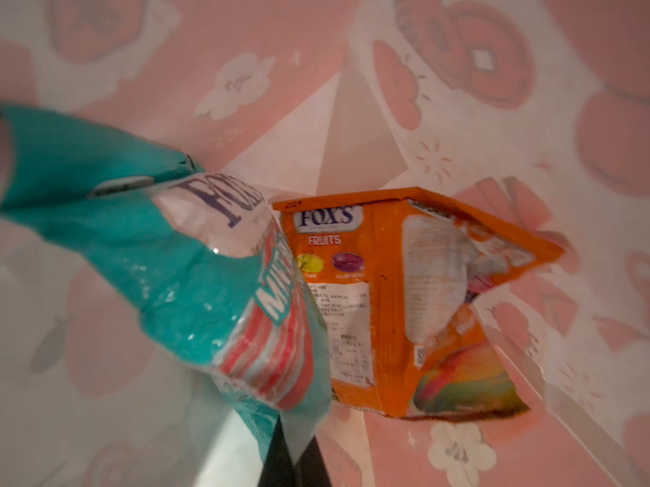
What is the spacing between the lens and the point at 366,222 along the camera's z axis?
0.14m

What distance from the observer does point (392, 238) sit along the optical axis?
13.8 centimetres

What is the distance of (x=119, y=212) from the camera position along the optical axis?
0.06m

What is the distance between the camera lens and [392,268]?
14.0cm

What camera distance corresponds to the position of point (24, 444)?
0.263ft

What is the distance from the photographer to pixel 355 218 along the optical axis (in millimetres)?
139

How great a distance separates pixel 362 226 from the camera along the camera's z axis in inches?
5.49

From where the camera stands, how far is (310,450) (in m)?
0.07
